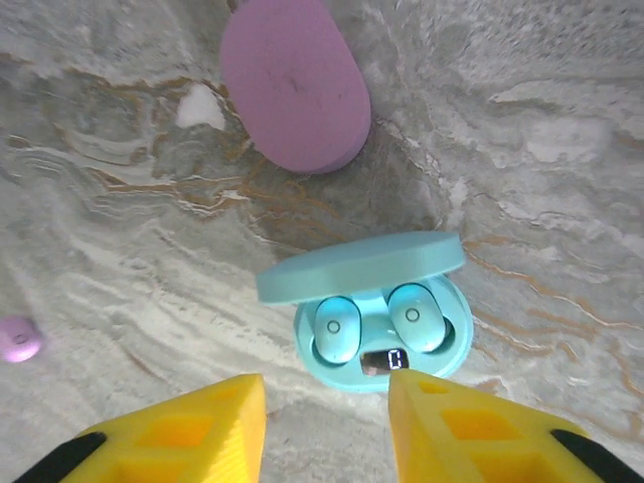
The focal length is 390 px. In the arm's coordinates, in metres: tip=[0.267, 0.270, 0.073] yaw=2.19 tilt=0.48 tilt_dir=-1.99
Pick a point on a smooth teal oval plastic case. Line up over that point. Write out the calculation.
Smooth teal oval plastic case: at (360, 272)
Going straight down, the gripper lands at: (354, 348)
Offset right in the image: about 0.009 m
Offset up in the image: about 0.028 m
Image right, in the arm's axes = (cos(yaw), sin(yaw)) = (cos(2.19), sin(2.19)) = (-0.580, 0.814)
Image up, in the arm's axes = (-sin(yaw), cos(yaw)) = (-0.814, -0.580)
Move = offset right * image right + offset up * image up = 0.009 * (-0.580, 0.814) + 0.028 * (-0.814, -0.580) = (-0.028, -0.009) m
Target = tip + move = (0.267, 0.270) + (-0.028, -0.009) = (0.239, 0.261) m
Length of the move = sqrt((-0.028)^2 + (-0.009)^2) = 0.029 m
Already lined up (within 0.02 m)? 0.029 >= 0.02, so no
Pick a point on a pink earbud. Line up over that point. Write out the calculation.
Pink earbud: at (21, 341)
Going straight down, the gripper lands at: (354, 348)
Offset right in the image: about -0.152 m
Offset up in the image: about -0.008 m
Image right, in the arm's axes = (cos(yaw), sin(yaw)) = (cos(2.19), sin(2.19)) = (-0.580, 0.814)
Image up, in the arm's axes = (-sin(yaw), cos(yaw)) = (-0.814, -0.580)
Move = offset right * image right + offset up * image up = -0.152 * (-0.580, 0.814) + (-0.008) * (-0.814, -0.580) = (0.095, -0.119) m
Target = tip + move = (0.267, 0.270) + (0.095, -0.119) = (0.362, 0.151) m
Length of the move = sqrt(0.095^2 + (-0.119)^2) = 0.152 m
Already lined up (within 0.02 m)? 0.152 >= 0.02, so no
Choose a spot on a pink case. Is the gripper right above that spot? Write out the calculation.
Pink case: at (294, 81)
Going straight down, the gripper lands at: (354, 348)
Offset right in the image: about -0.015 m
Offset up in the image: about 0.084 m
Image right, in the arm's axes = (cos(yaw), sin(yaw)) = (cos(2.19), sin(2.19)) = (-0.580, 0.814)
Image up, in the arm's axes = (-sin(yaw), cos(yaw)) = (-0.814, -0.580)
Move = offset right * image right + offset up * image up = -0.015 * (-0.580, 0.814) + 0.084 * (-0.814, -0.580) = (-0.060, -0.061) m
Target = tip + move = (0.267, 0.270) + (-0.060, -0.061) = (0.207, 0.209) m
Length of the move = sqrt((-0.060)^2 + (-0.061)^2) = 0.086 m
Lined up (within 0.02 m)? 0.086 >= 0.02, so no
